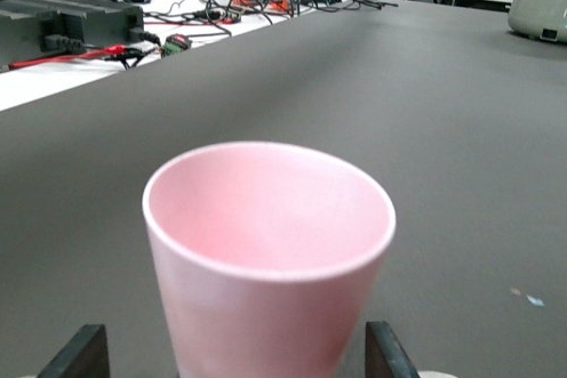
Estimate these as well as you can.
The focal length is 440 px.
- gripper has to go right for the pink cup at (271, 232)? Write 1 for yes and 0 for no.
- 1
- The pink cup at (271, 232): how far in front of the fingers, along the direction the hand points?
- Looks like 0.4 inches.
